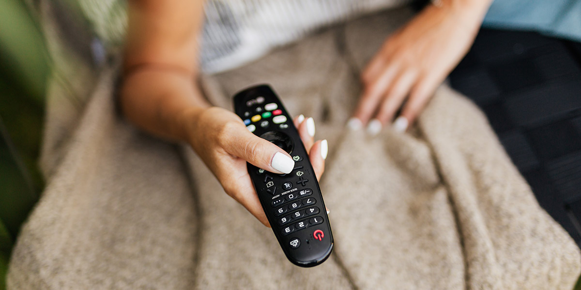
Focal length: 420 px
Question: How much does the black remote control at <286, 189> measure along its longest side?
Answer: 16.2 centimeters

Question: what depth is the black remote control at <286, 189> at
Answer: 36.7 centimeters

